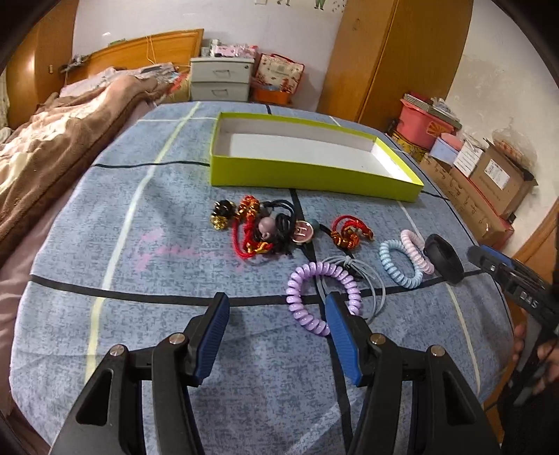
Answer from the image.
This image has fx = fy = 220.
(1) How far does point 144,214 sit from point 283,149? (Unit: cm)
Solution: 19.7 cm.
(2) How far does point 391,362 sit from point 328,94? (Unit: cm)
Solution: 175.5 cm.
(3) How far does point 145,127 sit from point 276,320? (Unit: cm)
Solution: 35.9 cm.
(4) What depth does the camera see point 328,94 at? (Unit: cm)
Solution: 132.9 cm.
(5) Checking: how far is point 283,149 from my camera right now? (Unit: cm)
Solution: 27.5 cm.
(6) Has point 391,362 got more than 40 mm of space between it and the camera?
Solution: Yes.
